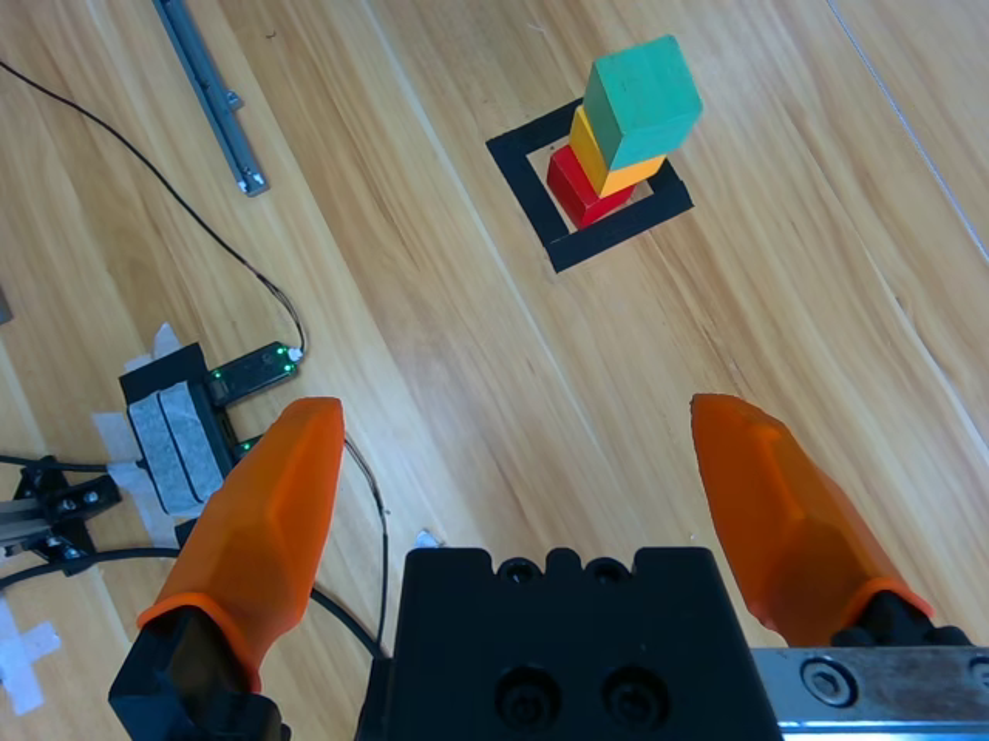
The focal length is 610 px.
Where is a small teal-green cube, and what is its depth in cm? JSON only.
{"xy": [643, 107], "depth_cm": 27.9}
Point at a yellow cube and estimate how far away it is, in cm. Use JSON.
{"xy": [609, 181], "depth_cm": 33.1}
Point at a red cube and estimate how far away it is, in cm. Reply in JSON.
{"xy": [584, 207], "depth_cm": 36.3}
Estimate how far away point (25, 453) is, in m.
0.385
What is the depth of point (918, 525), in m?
0.377
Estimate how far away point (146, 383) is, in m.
0.386
